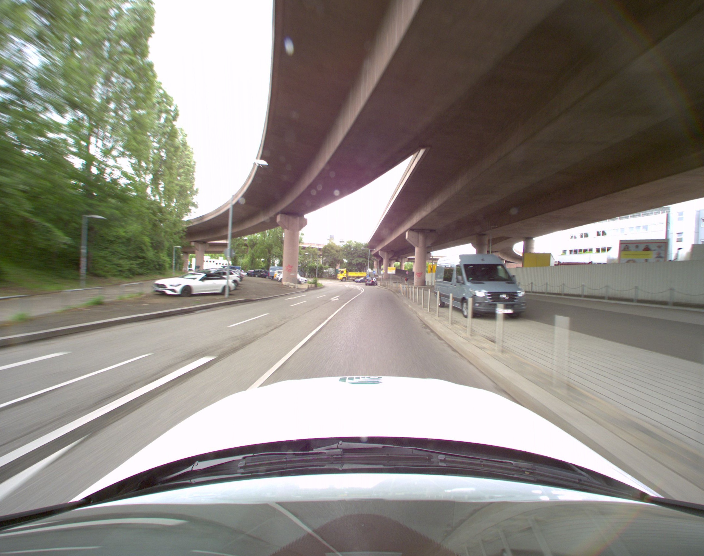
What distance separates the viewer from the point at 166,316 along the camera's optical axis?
32.7ft

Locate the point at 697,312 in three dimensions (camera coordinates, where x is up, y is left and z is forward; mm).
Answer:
(-1525, -14736, 11392)

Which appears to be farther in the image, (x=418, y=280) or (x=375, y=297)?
(x=418, y=280)

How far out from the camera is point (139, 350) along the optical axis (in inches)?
210

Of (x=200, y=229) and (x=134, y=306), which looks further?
(x=200, y=229)

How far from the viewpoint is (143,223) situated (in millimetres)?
25753

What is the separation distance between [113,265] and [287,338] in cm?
2598

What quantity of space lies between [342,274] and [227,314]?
207 feet

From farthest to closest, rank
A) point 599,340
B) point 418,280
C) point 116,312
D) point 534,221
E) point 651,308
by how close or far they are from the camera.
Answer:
point 418,280, point 534,221, point 651,308, point 116,312, point 599,340

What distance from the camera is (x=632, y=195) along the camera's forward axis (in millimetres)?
24168

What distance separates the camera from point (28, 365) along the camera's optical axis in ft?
14.5

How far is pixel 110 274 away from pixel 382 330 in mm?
23796

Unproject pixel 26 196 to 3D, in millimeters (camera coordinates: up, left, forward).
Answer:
(2988, 12463, 9925)

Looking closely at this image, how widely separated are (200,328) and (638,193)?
1385 inches

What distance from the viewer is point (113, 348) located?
5.42m

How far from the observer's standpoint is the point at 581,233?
69.7 metres

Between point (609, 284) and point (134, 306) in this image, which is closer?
point (134, 306)

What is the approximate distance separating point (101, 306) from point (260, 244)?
6723cm

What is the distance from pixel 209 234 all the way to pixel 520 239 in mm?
67149

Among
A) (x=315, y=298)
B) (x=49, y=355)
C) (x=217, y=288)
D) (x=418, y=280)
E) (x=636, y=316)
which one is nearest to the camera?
(x=49, y=355)

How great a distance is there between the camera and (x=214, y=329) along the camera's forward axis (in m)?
7.45

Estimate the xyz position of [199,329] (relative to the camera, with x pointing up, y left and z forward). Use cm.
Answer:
(-149, 443, 743)

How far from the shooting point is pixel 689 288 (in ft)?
50.9
